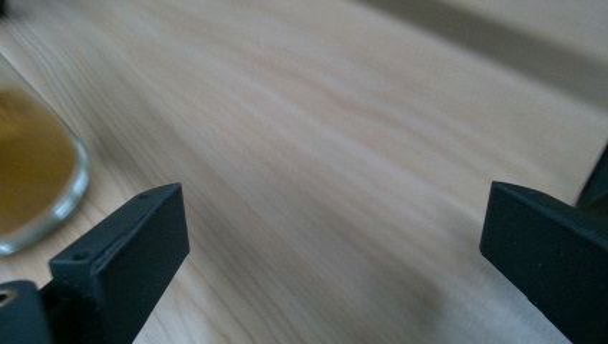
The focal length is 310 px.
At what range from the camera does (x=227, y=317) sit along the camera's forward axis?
0.404ft

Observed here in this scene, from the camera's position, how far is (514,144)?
0.553ft

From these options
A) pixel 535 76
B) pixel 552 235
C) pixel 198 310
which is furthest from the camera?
pixel 535 76

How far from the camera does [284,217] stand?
14.7 centimetres

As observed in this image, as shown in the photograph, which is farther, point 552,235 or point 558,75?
point 558,75

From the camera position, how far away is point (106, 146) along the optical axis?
171mm

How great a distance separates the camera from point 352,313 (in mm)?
123

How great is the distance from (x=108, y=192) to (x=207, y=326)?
0.085 meters

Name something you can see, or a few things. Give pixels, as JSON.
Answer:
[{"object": "jar", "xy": [35, 172]}]

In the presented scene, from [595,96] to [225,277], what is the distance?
0.237 metres

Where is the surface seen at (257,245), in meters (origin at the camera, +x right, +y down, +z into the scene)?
(-0.021, 0.033, 0.140)

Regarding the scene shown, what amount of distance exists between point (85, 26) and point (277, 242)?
0.230 m

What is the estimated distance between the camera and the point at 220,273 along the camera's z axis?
0.133 m

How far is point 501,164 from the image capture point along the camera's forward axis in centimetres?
16.2

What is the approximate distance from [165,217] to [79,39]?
222 mm

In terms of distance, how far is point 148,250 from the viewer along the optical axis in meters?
0.072

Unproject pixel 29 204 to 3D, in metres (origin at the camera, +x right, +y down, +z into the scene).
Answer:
(-0.119, 0.014, 0.135)

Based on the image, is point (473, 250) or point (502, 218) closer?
point (502, 218)
